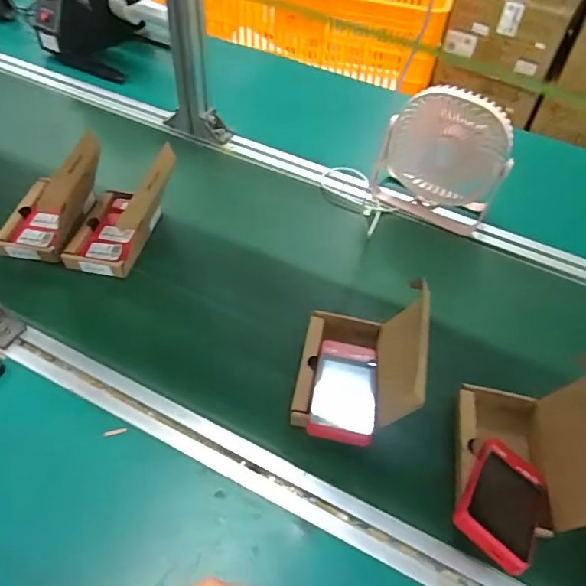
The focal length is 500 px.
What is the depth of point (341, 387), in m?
0.51
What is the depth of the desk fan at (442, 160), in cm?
71.2
